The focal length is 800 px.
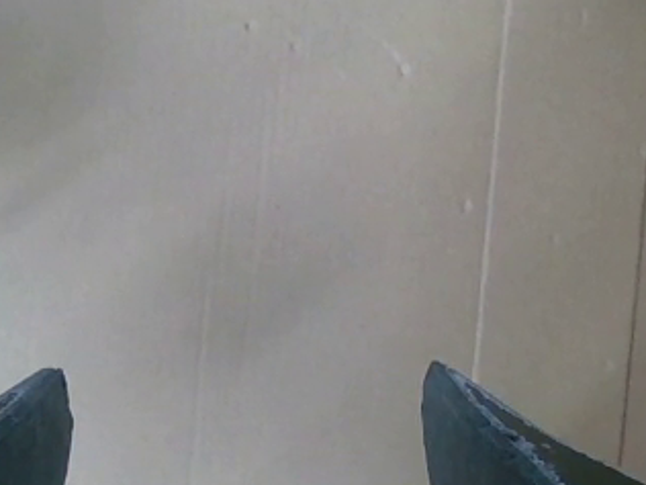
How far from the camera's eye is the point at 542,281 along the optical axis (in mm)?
294

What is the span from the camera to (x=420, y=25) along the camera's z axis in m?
0.29

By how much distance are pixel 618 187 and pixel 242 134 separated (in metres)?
0.14

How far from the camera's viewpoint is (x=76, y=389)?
0.880 feet

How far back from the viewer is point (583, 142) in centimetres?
29.8

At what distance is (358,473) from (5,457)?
195 mm

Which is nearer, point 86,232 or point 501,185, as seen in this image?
point 86,232

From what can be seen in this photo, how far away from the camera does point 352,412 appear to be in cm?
28.2

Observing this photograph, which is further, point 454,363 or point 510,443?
point 454,363

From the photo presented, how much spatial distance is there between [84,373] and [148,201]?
63mm

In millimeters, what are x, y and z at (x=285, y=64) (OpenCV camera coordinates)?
(-14, -62, 282)

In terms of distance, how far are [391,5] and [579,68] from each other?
7.2 centimetres

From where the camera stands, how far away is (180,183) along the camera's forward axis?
0.28 meters

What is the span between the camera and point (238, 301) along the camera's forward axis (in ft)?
0.91

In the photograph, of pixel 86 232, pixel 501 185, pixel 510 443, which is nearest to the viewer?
pixel 510 443

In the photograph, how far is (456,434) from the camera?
124mm

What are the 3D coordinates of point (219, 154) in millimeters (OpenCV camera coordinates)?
(-36, -30, 278)

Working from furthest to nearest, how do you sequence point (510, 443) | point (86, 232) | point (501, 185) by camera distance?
1. point (501, 185)
2. point (86, 232)
3. point (510, 443)

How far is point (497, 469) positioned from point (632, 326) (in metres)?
0.21

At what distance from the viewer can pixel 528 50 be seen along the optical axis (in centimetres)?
29.5

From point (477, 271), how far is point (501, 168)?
0.04 m

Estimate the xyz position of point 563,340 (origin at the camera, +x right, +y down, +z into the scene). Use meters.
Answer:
(0.086, 0.036, 0.295)

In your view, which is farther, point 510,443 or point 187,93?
point 187,93
